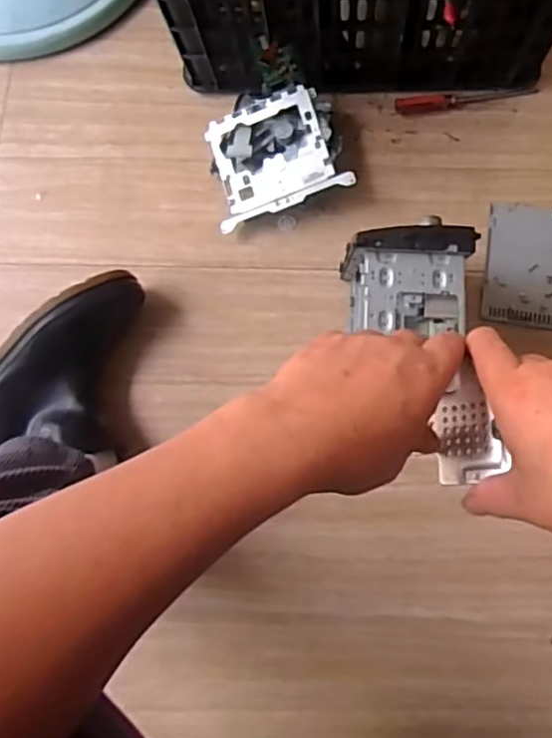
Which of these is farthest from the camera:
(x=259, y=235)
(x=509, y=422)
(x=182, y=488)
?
(x=259, y=235)

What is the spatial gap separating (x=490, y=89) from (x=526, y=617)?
25.67 inches

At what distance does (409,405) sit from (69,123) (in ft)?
2.440

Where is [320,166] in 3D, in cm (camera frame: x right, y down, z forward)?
(5.3, -24.6, 77.4)

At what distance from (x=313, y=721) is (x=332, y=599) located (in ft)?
0.376

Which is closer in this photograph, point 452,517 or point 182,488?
point 182,488

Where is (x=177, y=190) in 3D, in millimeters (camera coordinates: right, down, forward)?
(-129, -236, 868)

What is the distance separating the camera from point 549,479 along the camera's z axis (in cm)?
32.1

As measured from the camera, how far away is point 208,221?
2.785ft

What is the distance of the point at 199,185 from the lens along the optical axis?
2.831 ft

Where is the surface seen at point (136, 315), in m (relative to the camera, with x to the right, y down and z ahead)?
(-0.163, -0.067, 0.809)

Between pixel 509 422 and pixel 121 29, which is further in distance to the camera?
pixel 121 29

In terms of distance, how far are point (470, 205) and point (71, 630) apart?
0.702 m

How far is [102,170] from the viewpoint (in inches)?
34.68

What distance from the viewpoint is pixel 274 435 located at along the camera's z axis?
1.035 feet

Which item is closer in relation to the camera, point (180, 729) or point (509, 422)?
point (509, 422)

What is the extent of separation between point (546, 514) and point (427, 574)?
18.66 inches

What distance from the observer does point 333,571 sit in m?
0.775

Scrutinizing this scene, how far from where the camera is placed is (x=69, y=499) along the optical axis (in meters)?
0.305

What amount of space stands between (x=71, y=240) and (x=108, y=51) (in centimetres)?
28.4

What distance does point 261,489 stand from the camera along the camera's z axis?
1.002 feet

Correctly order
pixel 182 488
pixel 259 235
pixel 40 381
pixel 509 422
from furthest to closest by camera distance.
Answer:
pixel 259 235 > pixel 40 381 > pixel 509 422 > pixel 182 488

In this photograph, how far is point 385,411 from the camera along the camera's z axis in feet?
1.101
